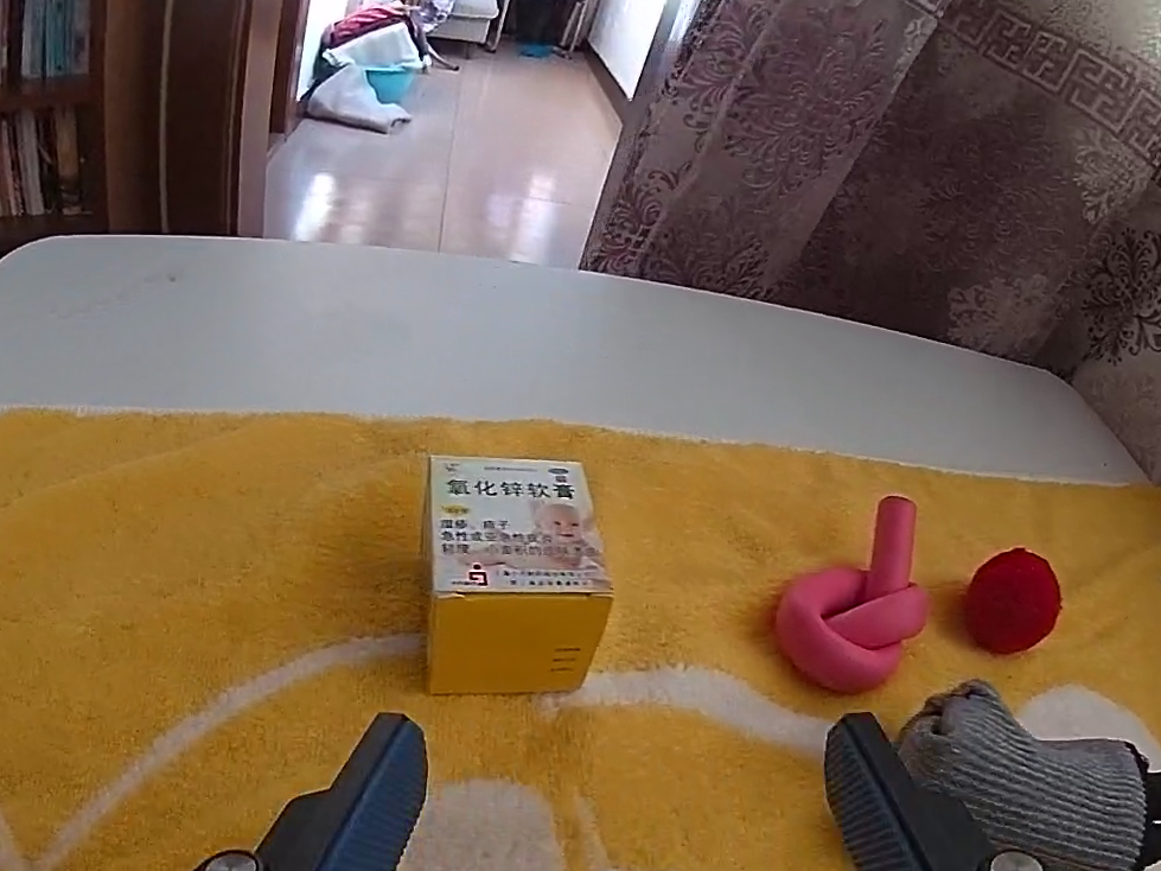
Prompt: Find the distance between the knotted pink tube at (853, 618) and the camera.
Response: 9.2 in

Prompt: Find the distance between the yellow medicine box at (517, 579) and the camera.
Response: 6.8 in

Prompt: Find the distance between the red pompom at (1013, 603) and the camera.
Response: 9.9 in

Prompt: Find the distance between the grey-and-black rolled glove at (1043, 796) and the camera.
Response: 6.7 in

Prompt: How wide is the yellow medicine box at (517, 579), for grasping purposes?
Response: 1.7 in

